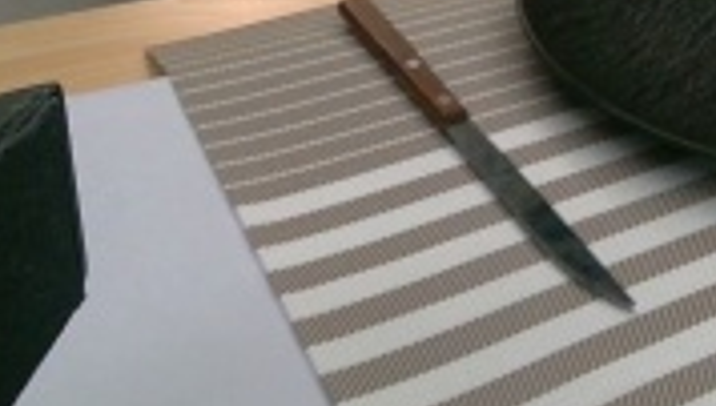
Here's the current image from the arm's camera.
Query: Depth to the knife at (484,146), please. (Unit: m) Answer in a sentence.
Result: The knife at (484,146) has a depth from the camera of 0.350 metres.
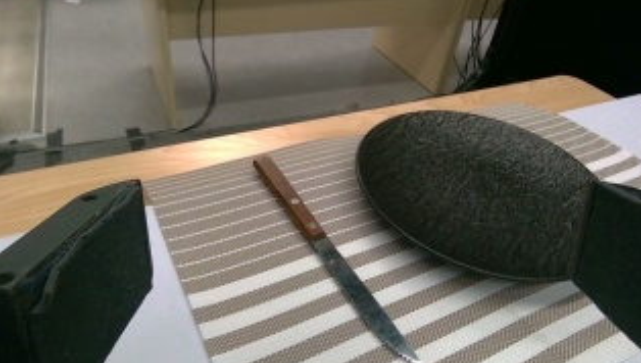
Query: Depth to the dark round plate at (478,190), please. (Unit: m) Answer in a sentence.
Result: The dark round plate at (478,190) has a depth from the camera of 0.373 metres.
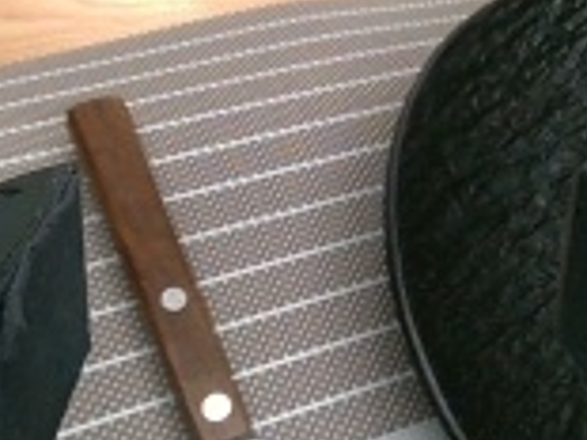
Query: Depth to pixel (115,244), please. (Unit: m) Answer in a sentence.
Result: Pixel (115,244) has a depth from the camera of 0.207 metres.
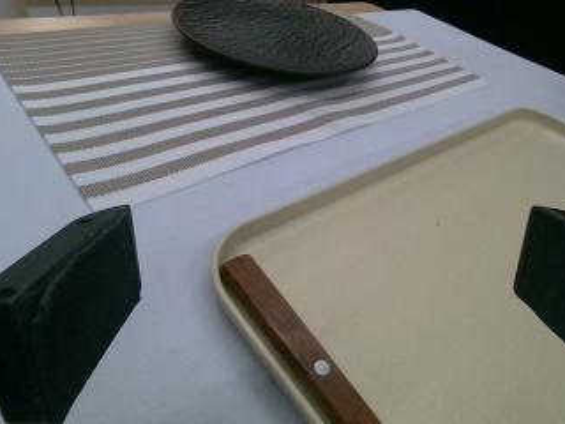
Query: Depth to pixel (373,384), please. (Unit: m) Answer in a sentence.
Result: Pixel (373,384) has a depth from the camera of 0.158 metres.
